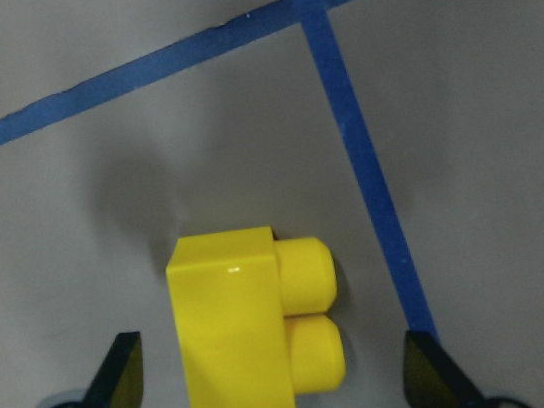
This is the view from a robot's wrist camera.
In the picture from the camera on the wrist, what's the up/down difference between the yellow block at pixel (237, 334) and the gripper's direction line in cm?
=> up 0.4
depth from camera for the yellow block at pixel (237, 334)
I need it in cm. Digits only.
=> 15.5
The yellow block at pixel (237, 334) is on the left or the right of the end effector?
=> left
